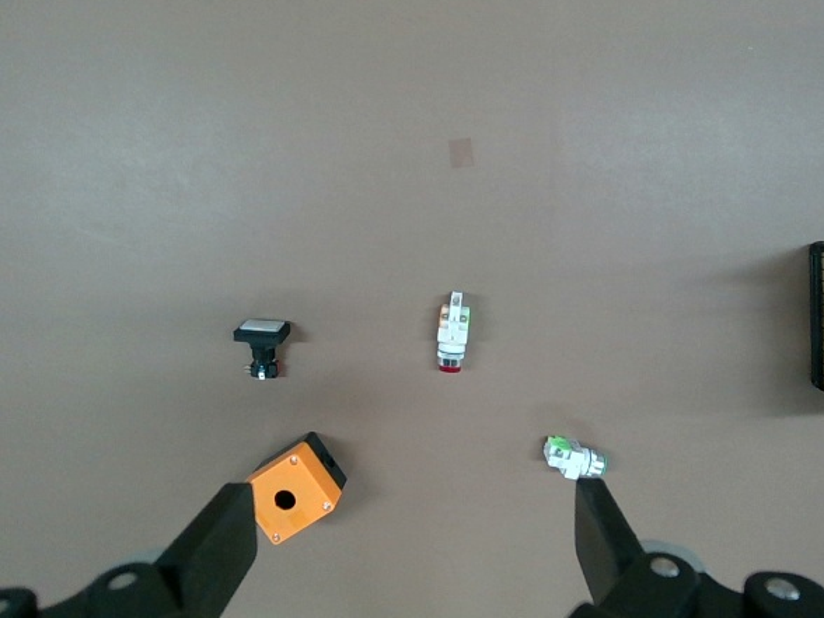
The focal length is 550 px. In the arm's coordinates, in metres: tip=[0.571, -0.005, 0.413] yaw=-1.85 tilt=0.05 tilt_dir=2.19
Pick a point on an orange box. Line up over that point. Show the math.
Orange box: pixel (294, 488)
Where the gripper would land: (456, 296)
Error right in the image ≈ -0.165 m
Error up in the image ≈ -0.186 m
Image right, in the arm's axes = (cos(yaw), sin(yaw)) = (cos(-1.85), sin(-1.85)) = (-0.276, -0.961)
Image up, in the arm's axes = (-sin(yaw), cos(yaw)) = (0.961, -0.276)
Move = error right · image right + error up · image up = -0.165 · (-0.276, -0.961) + (-0.186) · (0.961, -0.276) = (-0.133, 0.210) m
New position = tip + move = (0.571, -0.005) + (-0.133, 0.210) = (0.438, 0.205) m
Length of the move = √((-0.133)² + 0.210²) = 0.249 m
Lined up before moving (within 0.02 m)? 0.249 ≥ 0.02, so no
